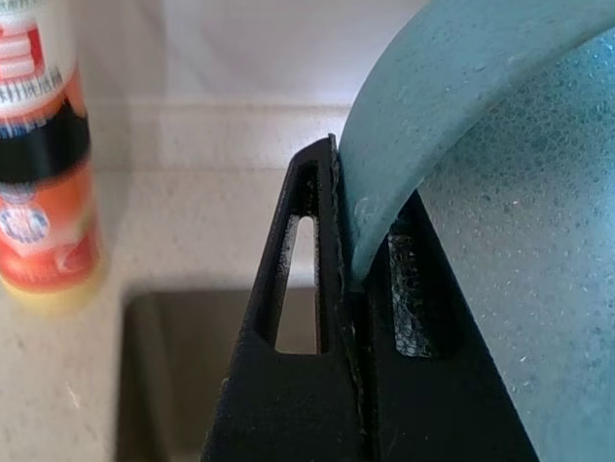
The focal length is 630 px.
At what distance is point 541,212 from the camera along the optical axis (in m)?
0.176

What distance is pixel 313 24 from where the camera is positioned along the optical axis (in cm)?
41.5

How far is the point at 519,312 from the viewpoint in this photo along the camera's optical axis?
0.181 meters

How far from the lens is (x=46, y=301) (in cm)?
33.6

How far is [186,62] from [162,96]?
2.8cm

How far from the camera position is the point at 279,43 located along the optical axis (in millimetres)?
419

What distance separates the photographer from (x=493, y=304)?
0.592ft

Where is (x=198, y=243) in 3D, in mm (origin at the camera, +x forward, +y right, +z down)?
(386, -67, 7)

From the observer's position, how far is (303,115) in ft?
1.434

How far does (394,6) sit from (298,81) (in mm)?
81

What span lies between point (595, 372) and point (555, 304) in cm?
2.0

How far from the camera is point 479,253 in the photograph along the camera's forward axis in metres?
0.177

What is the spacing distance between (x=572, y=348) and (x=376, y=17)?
0.971ft

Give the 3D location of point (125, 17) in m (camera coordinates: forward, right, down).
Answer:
(0.392, -0.117, -0.137)

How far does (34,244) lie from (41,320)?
2.19 inches

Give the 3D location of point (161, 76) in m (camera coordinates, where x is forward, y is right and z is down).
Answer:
(0.418, -0.099, -0.104)

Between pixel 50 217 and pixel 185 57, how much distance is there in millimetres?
163

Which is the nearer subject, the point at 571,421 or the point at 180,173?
the point at 571,421

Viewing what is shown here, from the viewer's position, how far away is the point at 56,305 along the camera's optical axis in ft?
1.113
